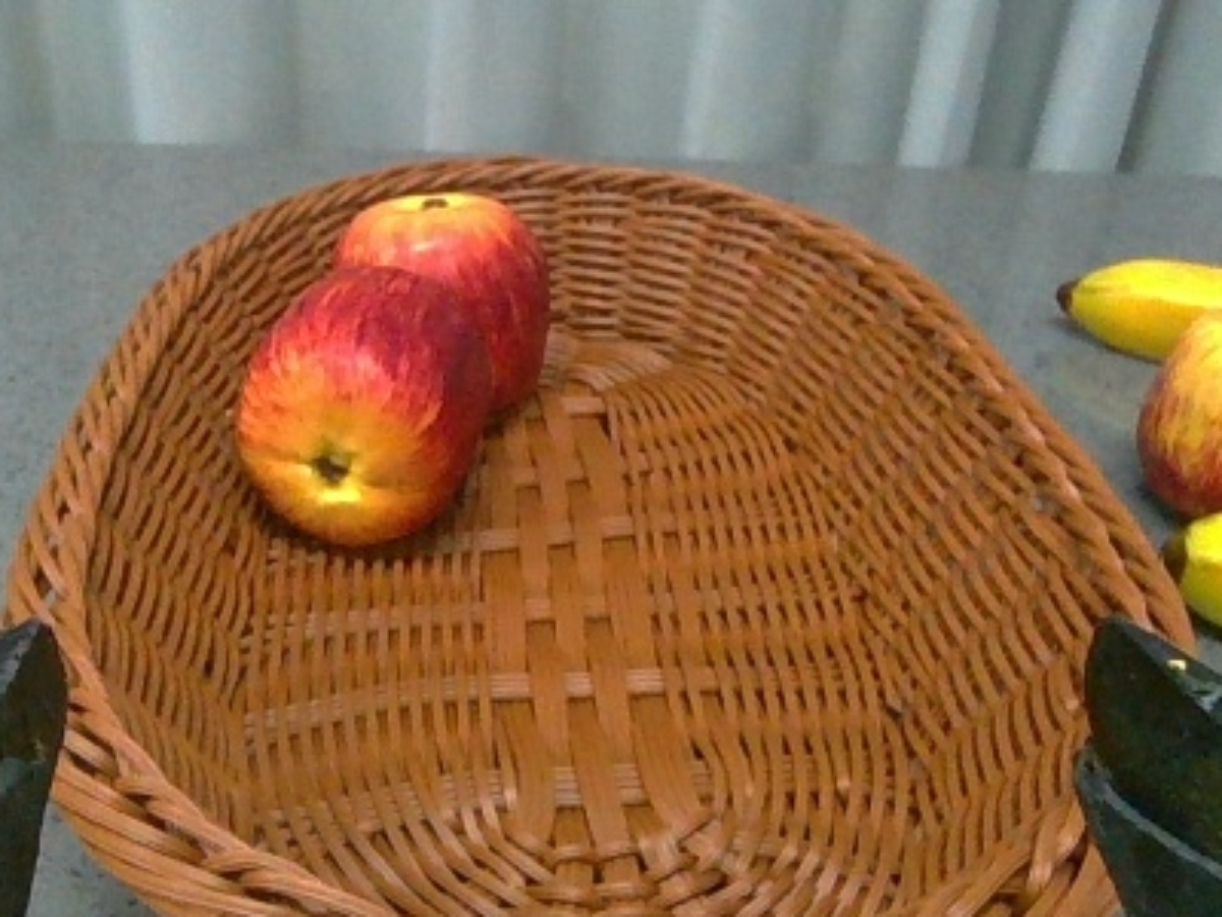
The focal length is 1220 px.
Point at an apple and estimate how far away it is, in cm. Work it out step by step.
Position in the image: (368, 383)
Edges: (329, 538), (397, 269)
Size in the image = √((397 - 329)² + (538 - 269)²) = 277 px
True size ≈ 7.6 cm
Depth = focal length · true size / size in the image = 1220 · 7.6 / 277 = 33.5 cm
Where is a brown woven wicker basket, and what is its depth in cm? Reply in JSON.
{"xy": [640, 780], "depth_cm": 27.2}
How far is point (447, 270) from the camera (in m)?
0.363
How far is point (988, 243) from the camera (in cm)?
57.8
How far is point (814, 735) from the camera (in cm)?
28.3
